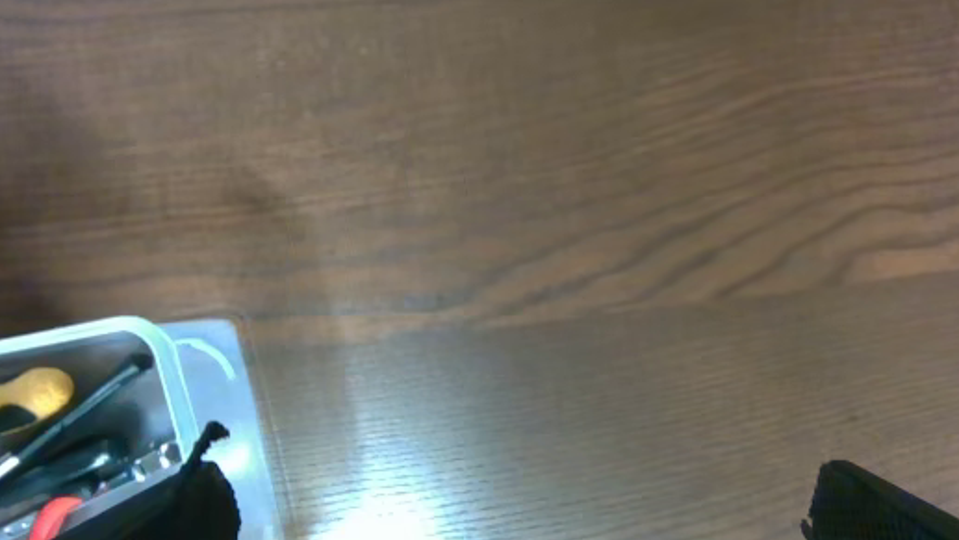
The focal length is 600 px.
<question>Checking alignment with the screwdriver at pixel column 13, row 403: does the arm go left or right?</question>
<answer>left</answer>
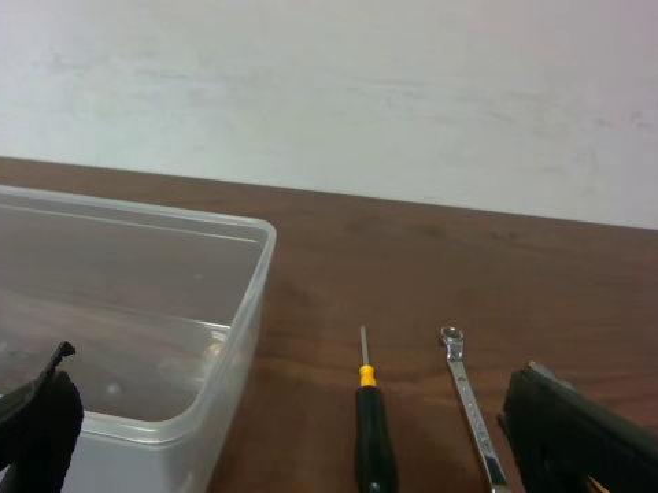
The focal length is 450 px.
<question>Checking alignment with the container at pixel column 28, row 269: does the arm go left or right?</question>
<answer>left</answer>
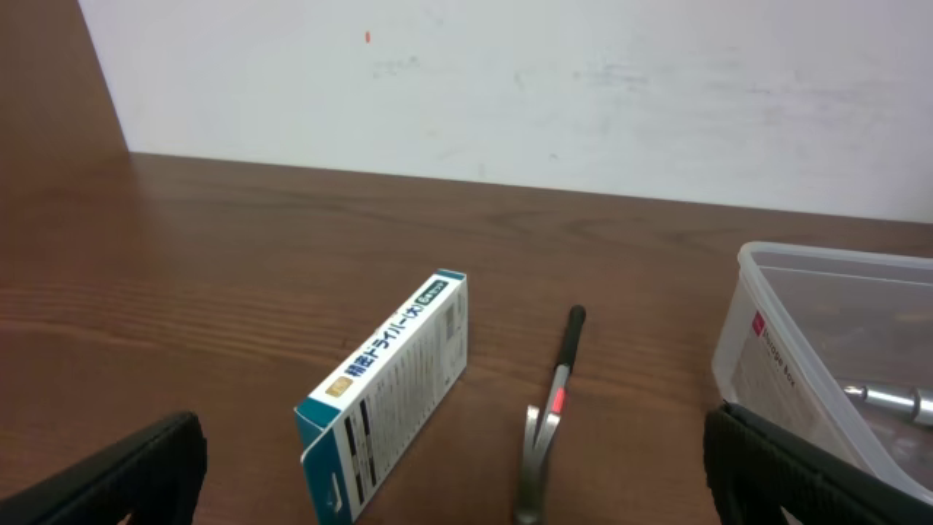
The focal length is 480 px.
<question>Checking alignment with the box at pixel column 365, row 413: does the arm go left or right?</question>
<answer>left</answer>
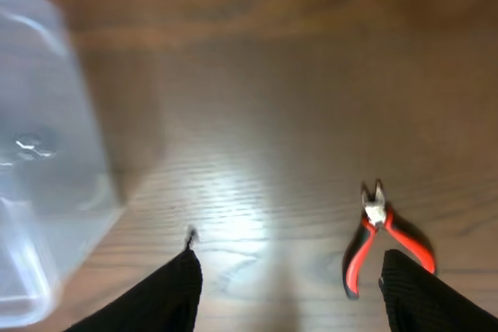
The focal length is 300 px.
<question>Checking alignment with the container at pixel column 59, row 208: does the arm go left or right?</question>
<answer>left</answer>
